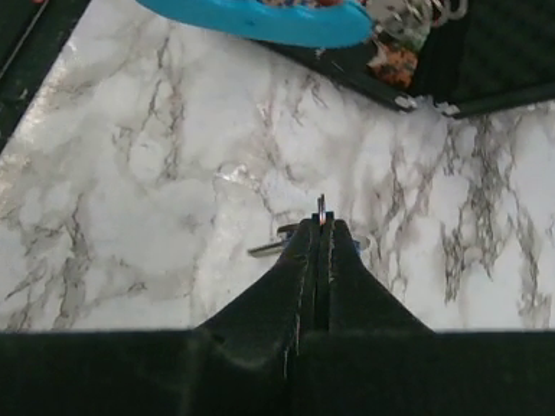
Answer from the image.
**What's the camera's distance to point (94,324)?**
about 41.5 cm

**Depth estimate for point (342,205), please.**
about 49.4 cm

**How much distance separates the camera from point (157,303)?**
about 43.1 cm

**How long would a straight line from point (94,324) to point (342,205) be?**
about 21.5 cm

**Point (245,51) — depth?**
about 50.2 cm

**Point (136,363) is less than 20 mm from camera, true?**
no

